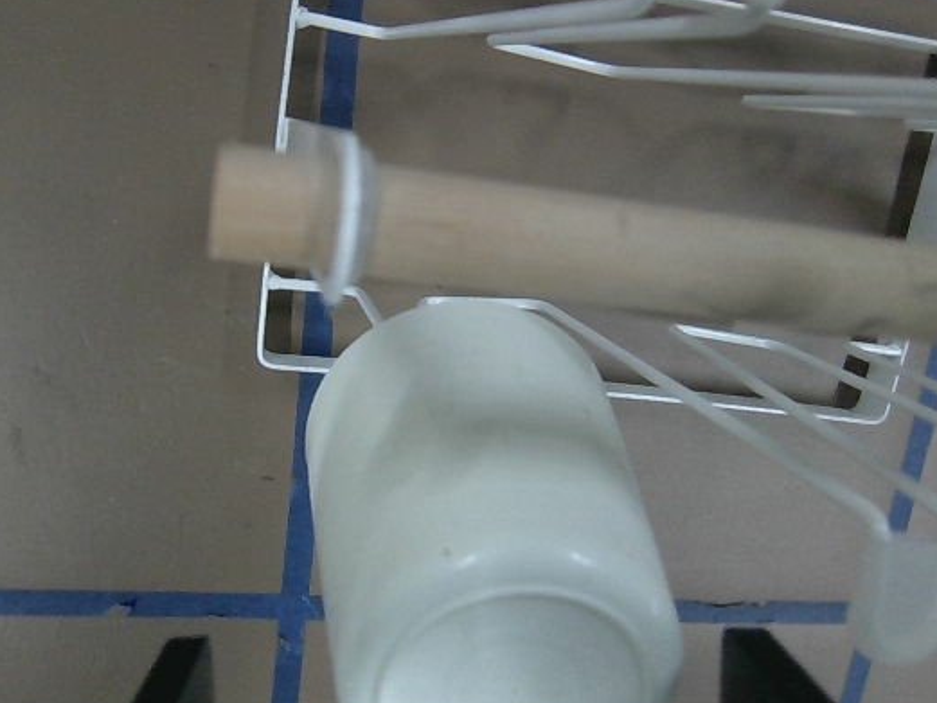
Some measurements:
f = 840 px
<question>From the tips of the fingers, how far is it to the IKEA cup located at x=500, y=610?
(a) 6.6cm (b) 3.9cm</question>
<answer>b</answer>
